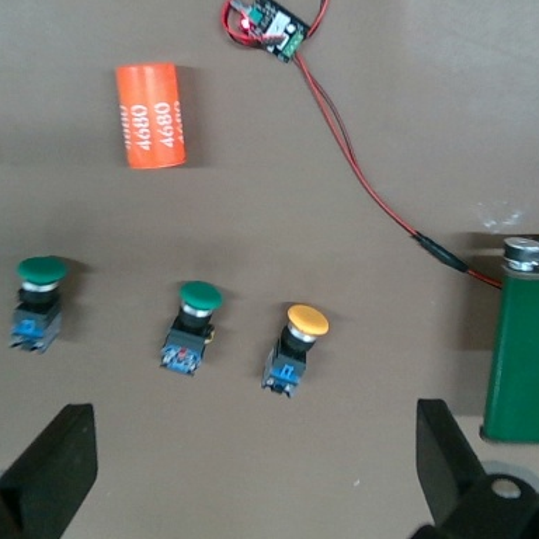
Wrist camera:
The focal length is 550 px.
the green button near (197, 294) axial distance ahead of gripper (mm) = 313
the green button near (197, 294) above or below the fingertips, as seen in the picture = above
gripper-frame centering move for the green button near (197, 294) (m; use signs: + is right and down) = -0.075, 0.041
